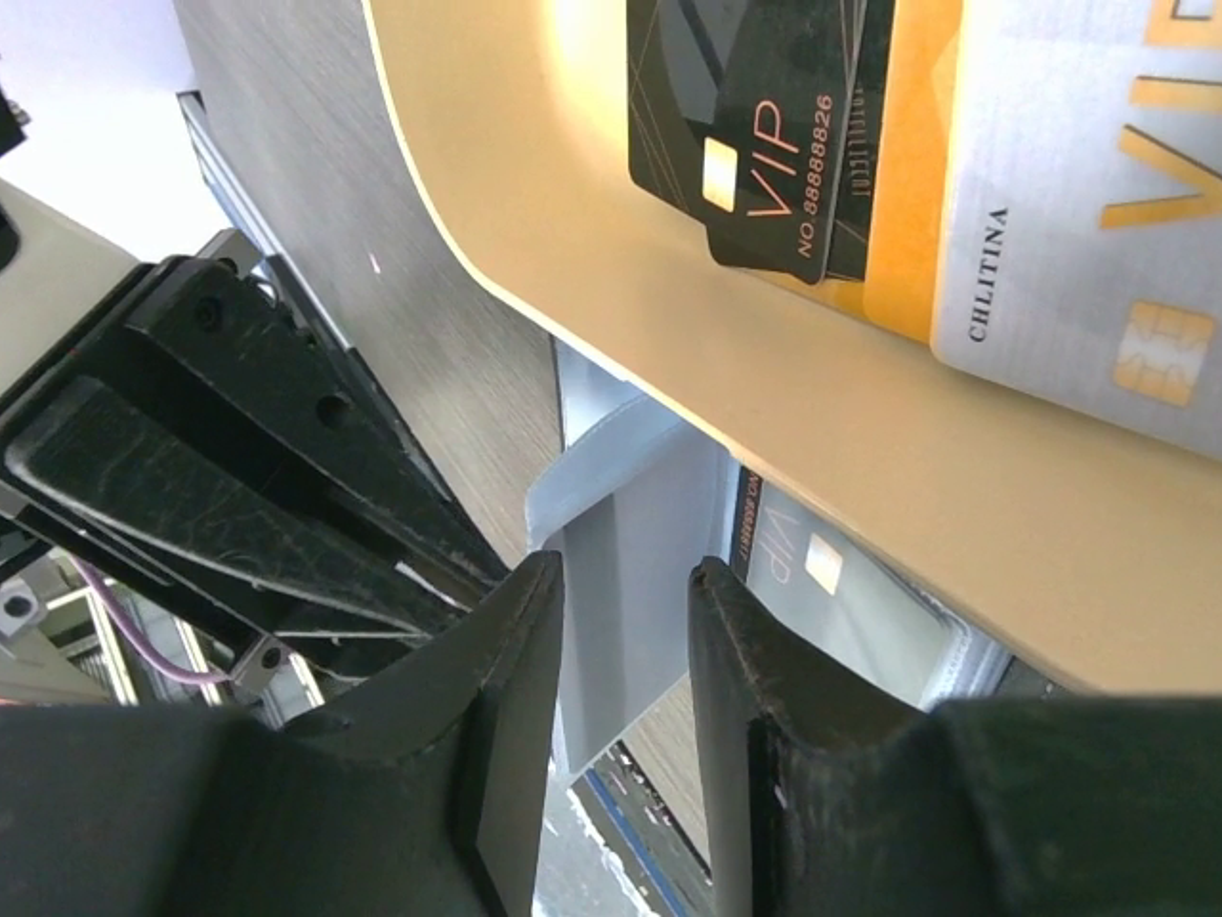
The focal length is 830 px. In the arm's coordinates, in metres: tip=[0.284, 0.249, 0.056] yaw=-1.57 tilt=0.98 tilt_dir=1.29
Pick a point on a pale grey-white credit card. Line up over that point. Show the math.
Pale grey-white credit card: pixel (1201, 256)
Spot straight below the gripper: (760, 500)
Gap right in the picture ≈ 0.058 m
Gap up in the picture ≈ 0.071 m
Picture right, in the arm's axes = (cos(yaw), sin(yaw)) = (cos(-1.57), sin(-1.57)) = (0.001, -1.000)
Picture up, in the arm's axes = (-sin(yaw), cos(yaw)) = (1.000, 0.001)
Move = gap right × picture right + gap up × picture up = 0.058 × (0.001, -1.000) + 0.071 × (1.000, 0.001) = (0.071, -0.058) m
Target = tip + move = (0.284, 0.249) + (0.071, -0.058) = (0.355, 0.191) m
Distance to move = √(0.071² + (-0.058)²) = 0.092 m
Lined up before the move (within 0.02 m)? 0.092 ≥ 0.02, so no
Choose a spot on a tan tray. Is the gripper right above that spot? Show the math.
Tan tray: pixel (1156, 572)
Spot straight below the gripper: (760, 500)
Gap right in the picture ≈ 0.071 m
Gap up in the picture ≈ 0.044 m (measured in the arm's xy plane; from this camera angle, the point appears below the landing spot)
Picture right, in the arm's axes = (cos(yaw), sin(yaw)) = (cos(-1.57), sin(-1.57)) = (0.001, -1.000)
Picture up, in the arm's axes = (-sin(yaw), cos(yaw)) = (1.000, 0.001)
Move = gap right × picture right + gap up × picture up = 0.071 × (0.001, -1.000) + 0.044 × (1.000, 0.001) = (0.044, -0.071) m
Target = tip + move = (0.284, 0.249) + (0.044, -0.071) = (0.328, 0.178) m
Distance to move = √(0.044² + (-0.071)²) = 0.084 m
Lined up (within 0.02 m)? 0.084 ≥ 0.02, so no
